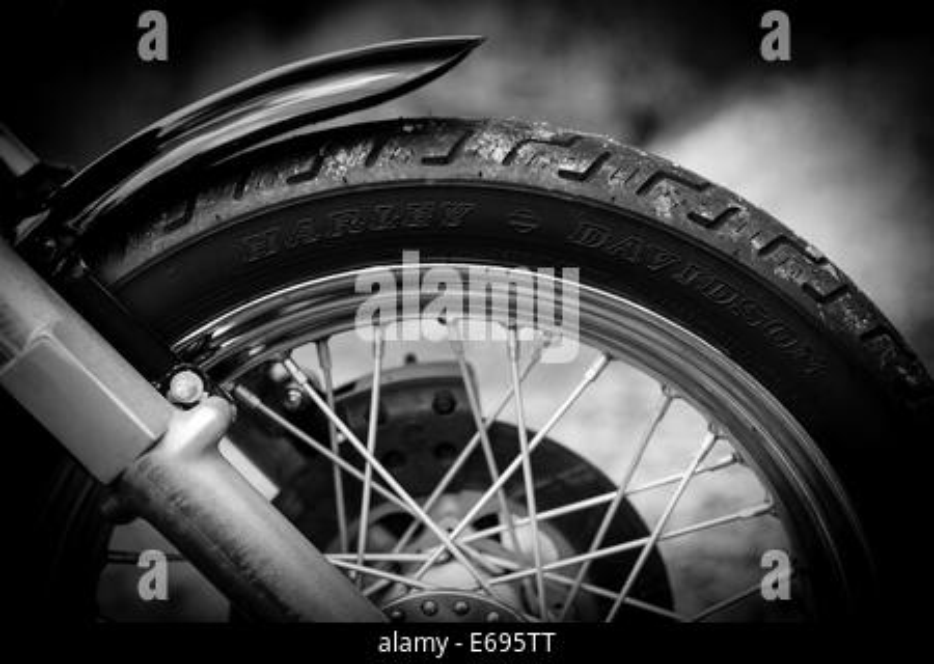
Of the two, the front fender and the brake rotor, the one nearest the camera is the front fender.
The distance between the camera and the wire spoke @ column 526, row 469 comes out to 93 centimetres.
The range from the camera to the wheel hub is 92 centimetres.
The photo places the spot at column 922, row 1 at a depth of 124 centimetres.
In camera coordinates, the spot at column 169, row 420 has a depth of 82 centimetres.
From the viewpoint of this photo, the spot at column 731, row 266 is 86 centimetres away.
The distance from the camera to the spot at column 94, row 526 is 91 centimetres.
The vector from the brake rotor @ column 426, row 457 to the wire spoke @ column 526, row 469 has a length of 13 centimetres.
